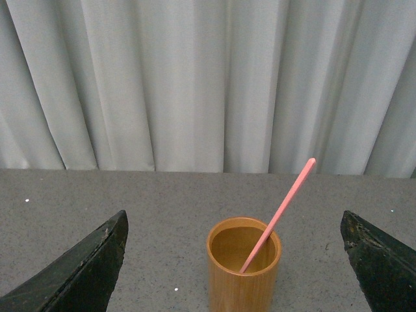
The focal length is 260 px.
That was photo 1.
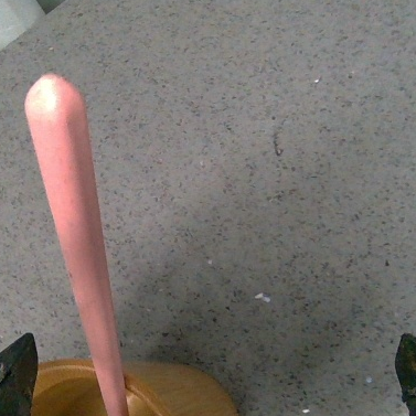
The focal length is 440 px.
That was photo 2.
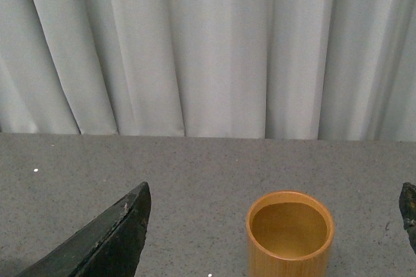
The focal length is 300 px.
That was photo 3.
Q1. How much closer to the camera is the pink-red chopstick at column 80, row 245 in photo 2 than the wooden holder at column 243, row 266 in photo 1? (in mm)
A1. 238 millimeters.

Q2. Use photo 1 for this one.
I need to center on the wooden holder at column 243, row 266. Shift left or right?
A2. Right.

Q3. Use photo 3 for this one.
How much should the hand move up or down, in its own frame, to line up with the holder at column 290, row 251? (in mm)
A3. 227 millimeters down.

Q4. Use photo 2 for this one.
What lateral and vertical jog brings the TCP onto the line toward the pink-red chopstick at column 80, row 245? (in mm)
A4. 23 millimeters to the left; 33 millimeters up.

